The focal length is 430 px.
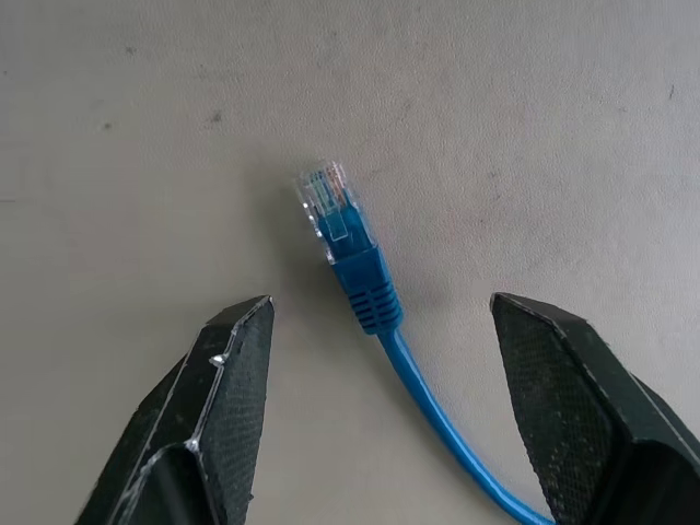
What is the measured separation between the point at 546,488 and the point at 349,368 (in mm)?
53

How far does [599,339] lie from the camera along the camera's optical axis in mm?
71

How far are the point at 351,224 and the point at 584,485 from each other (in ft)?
0.219

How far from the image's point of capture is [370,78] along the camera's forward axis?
3.97 inches

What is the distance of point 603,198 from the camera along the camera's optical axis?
0.113 metres

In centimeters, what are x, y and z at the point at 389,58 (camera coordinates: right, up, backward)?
(1.1, 4.8, -10.0)

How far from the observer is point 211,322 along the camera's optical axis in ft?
0.273

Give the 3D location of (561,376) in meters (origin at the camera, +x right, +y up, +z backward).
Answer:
(0.036, -0.019, -0.071)

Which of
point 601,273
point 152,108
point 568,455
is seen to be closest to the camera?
point 568,455

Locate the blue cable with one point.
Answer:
[356,257]

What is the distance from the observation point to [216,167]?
10.1 cm

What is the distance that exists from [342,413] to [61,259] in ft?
0.261

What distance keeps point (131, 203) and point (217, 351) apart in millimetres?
49

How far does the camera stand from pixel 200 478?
61mm

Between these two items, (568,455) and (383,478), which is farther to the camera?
(383,478)

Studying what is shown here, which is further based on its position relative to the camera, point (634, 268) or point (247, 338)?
point (634, 268)

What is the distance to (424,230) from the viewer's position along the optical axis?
11.0cm

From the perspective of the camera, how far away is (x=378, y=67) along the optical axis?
10.1 centimetres
